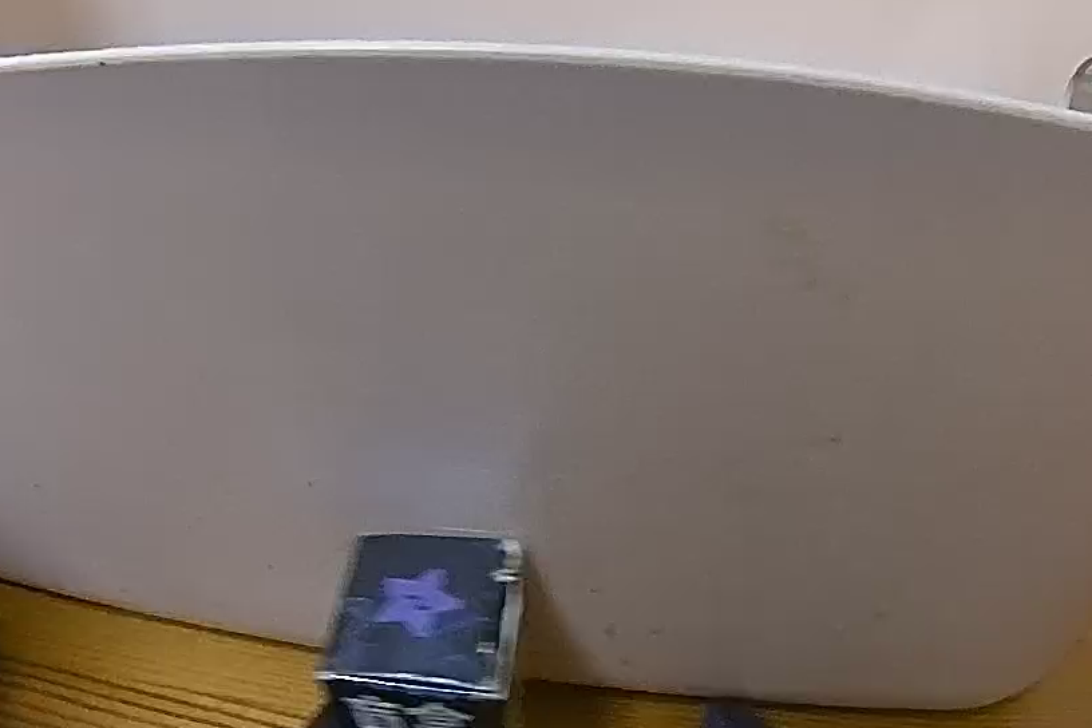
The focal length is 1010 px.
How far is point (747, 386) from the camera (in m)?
0.108
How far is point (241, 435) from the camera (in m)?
0.126
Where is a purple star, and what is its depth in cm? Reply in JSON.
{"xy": [412, 604], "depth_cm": 12.5}
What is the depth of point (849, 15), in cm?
24.6
